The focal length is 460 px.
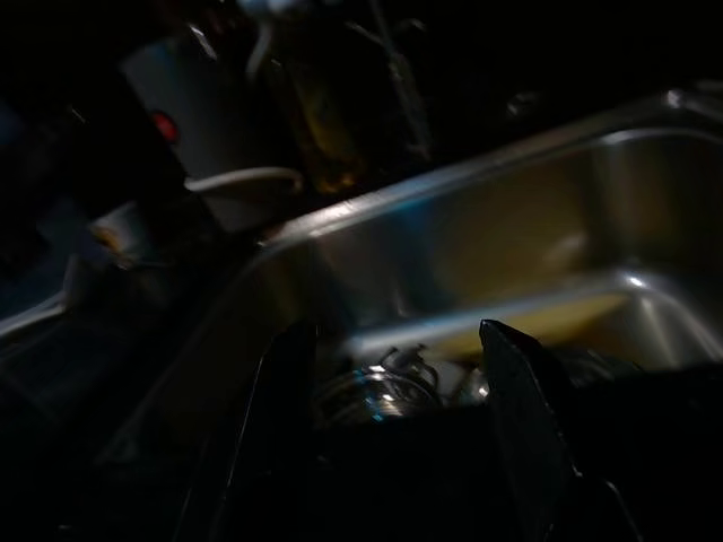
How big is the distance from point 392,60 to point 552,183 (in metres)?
0.218

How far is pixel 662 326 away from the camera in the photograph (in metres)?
0.426

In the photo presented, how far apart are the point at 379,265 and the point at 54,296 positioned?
44.7 centimetres

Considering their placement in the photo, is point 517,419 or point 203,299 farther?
point 203,299

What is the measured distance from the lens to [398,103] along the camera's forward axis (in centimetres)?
55.8

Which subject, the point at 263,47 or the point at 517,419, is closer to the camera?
the point at 517,419

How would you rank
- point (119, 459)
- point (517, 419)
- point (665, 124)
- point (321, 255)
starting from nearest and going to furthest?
1. point (517, 419)
2. point (119, 459)
3. point (665, 124)
4. point (321, 255)

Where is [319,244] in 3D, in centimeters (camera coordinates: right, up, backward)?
(-5.1, 2.1, -54.5)

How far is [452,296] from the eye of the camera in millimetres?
548

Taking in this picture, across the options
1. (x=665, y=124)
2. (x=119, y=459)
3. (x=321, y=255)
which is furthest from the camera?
(x=321, y=255)

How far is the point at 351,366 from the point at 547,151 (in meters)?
0.330

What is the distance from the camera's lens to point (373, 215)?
0.521 metres

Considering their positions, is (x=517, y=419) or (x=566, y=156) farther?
(x=566, y=156)

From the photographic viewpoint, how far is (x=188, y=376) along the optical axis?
402 millimetres

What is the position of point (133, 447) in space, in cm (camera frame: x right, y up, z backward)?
(-16.4, -13.4, -32.7)

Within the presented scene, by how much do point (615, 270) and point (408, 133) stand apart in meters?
0.274

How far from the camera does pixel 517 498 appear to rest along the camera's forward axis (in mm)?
81

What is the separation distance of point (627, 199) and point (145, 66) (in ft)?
1.713

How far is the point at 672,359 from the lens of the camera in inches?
16.06

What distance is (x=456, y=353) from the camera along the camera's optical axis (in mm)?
472

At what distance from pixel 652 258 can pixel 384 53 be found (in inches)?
14.19

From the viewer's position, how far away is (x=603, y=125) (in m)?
0.447

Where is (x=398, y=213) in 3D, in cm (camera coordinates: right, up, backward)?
(4.1, 5.4, -51.7)
